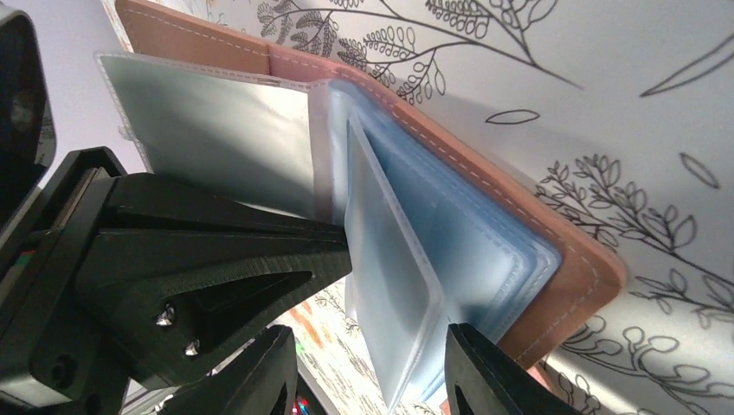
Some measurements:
[request] From where this photo was taken, how far away is the spot at pixel x=388, y=315?
[reply] 4.3 in
[request] Report the depth value at the spot at pixel x=220, y=301.
[reply] 5.6 in
[request] Work out how far the spot at pixel x=402, y=348 is from the camera's viewpoint.
[reply] 4.2 in
[request] I'd like the distance from the camera to the spot at pixel x=348, y=349.
[reply] 8.9 in
[request] I need to know which is nearer the camera, the spot at pixel x=196, y=328 or the spot at pixel x=593, y=289.
[reply] The spot at pixel x=593, y=289
